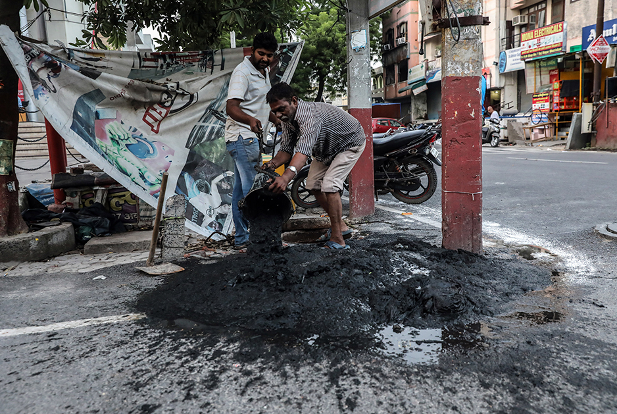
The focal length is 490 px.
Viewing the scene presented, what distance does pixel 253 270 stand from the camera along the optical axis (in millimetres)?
3685

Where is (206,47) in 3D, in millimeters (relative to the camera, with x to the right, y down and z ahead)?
(-1407, -2189, 6728)

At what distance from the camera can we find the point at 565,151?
16.5 meters

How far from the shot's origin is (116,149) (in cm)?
534

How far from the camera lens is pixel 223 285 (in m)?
3.59

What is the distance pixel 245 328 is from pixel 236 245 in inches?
86.4

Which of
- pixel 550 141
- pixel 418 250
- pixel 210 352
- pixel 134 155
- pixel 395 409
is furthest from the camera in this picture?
pixel 550 141

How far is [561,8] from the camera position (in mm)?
24241

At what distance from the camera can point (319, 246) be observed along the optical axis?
496 centimetres

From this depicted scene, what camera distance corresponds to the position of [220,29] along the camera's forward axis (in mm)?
6392

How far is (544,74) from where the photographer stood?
967 inches

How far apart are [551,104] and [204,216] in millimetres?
22344

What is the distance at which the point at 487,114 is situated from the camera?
2785 cm

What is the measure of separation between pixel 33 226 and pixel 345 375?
4.40 metres

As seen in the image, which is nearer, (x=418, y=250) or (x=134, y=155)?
(x=418, y=250)

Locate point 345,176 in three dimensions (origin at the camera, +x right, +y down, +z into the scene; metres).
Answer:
(0.36, -0.30, 4.78)

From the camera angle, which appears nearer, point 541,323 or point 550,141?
point 541,323

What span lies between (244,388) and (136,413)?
0.47 metres

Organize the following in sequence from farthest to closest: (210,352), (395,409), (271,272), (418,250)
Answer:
1. (418,250)
2. (271,272)
3. (210,352)
4. (395,409)

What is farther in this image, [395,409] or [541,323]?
[541,323]

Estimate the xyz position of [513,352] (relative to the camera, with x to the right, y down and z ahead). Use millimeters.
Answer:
(1048, 744, 2501)

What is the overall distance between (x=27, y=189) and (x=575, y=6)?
2420 centimetres

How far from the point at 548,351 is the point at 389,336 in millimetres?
816
